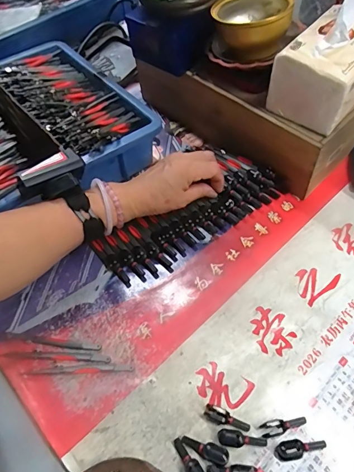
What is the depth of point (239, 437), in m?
0.32
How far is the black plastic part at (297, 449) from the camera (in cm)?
32.4
